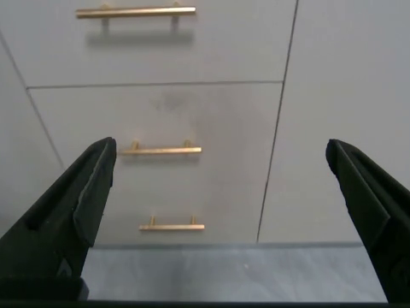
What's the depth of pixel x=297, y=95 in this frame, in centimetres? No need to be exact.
Estimated at 49 cm.
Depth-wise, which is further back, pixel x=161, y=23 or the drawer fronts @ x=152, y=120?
The drawer fronts @ x=152, y=120.
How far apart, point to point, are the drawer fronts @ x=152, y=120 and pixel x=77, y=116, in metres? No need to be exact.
Around 0.13 m, point to point.
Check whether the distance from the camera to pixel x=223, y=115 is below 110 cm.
Yep
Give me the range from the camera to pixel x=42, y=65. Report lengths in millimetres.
That's 423 mm.
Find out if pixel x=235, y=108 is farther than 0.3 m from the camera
Yep
